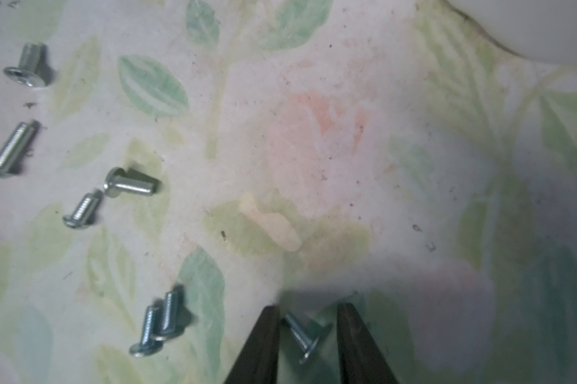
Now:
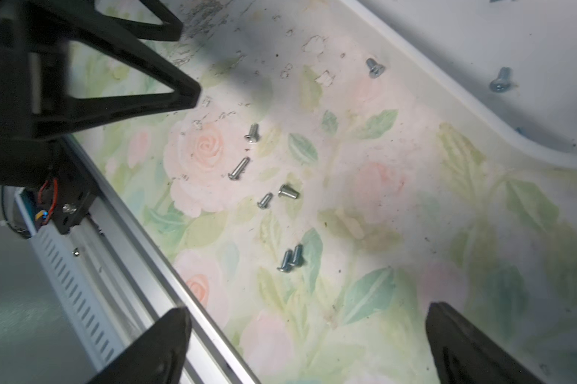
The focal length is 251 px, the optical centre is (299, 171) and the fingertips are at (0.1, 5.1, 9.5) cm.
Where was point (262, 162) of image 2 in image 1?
[70, 126]
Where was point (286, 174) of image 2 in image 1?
[126, 146]
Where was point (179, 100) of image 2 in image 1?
out of view
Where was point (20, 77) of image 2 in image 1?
out of view
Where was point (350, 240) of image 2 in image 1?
[276, 257]
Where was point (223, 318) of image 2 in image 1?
out of view
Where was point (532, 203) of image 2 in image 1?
out of view
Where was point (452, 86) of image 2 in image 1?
out of view
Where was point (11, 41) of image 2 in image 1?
out of view
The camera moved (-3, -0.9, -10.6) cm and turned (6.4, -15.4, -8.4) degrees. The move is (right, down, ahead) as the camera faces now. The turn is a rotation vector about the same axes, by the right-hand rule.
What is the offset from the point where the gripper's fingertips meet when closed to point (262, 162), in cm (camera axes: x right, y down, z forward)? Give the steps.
Match in image 1: (70, 126)
Lens distortion: small
Without the rotation = (70, 126) rotated by (-6.4, 15.4, 8.4) degrees = (179, 137)
Parallax in x = 179 - 262 = -83 px
Pixels from centre = 179 - 299 = -120 px
Depth = (focal length * move right - pixels from centre * move ahead) / parallax = (251 * (-3) - (-120) * (-10.6)) / (-83) = (-753 - 1272) / (-83) = -2025 / (-83) = 24.4 cm
Right of the camera = (x - centre x) * depth / focal length = (262 - 299) * 24.4 / 251 = -3.6 cm
Down from the camera = (y - centre y) * depth / focal length = (162 - 171) * 24.4 / 251 = -0.9 cm
From the fingertips = (right, down, depth) - fingertips = (-3.6, -0.9, 24.4) - (0.1, 5.1, 9.5) = (-3.7, -6.0, 14.9) cm
Is that point where the fingertips would close? no
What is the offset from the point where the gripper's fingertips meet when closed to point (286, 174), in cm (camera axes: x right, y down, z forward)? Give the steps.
Match in image 1: (126, 146)
Lens distortion: small
Without the rotation = (126, 146) rotated by (-6.4, 15.4, 8.4) degrees = (215, 158)
Parallax in x = 215 - 286 = -71 px
Pixels from centre = 215 - 299 = -84 px
Depth = (focal length * move right - pixels from centre * move ahead) / parallax = (251 * (-3) - (-84) * (-10.6)) / (-71) = (-753 - 890.4) / (-71) = -1643.4 / (-71) = 23.1 cm
Right of the camera = (x - centre x) * depth / focal length = (286 - 299) * 23.1 / 251 = -1.2 cm
Down from the camera = (y - centre y) * depth / focal length = (174 - 171) * 23.1 / 251 = 0.3 cm
From the fingertips = (right, down, depth) - fingertips = (-1.2, 0.3, 23.1) - (0.1, 5.1, 9.5) = (-1.3, -4.8, 13.6) cm
Is that point where the fingertips would close? no
